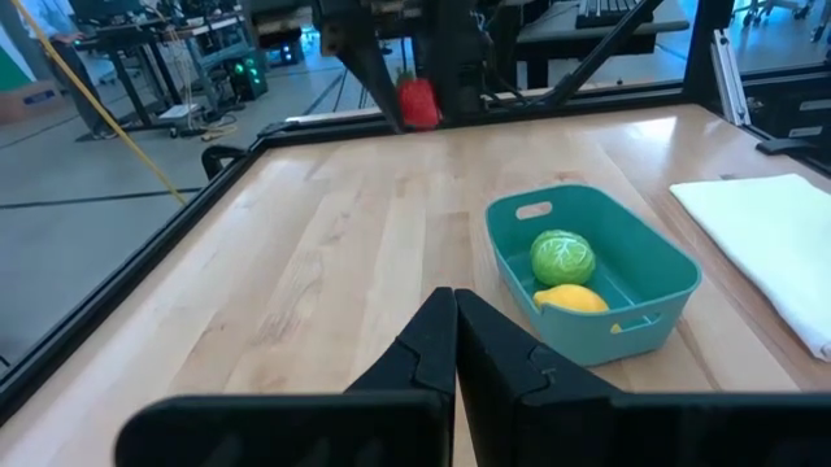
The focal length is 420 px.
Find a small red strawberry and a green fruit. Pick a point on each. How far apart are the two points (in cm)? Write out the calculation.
Small red strawberry: pixel (417, 97), depth ~ 27.1 cm
Green fruit: pixel (564, 254), depth ~ 32.1 cm
Difference across the image ~ 15.2 cm
Depth difference = 32.1 - 27.1 = 5.0 cm
Total distance = sqrt(difference across the image**2 + depth difference**2) = sqrt(15.2**2 + 5.0**2) = 16.0 cm
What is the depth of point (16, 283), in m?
2.132
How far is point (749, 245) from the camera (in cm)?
34.6
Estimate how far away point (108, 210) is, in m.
2.767
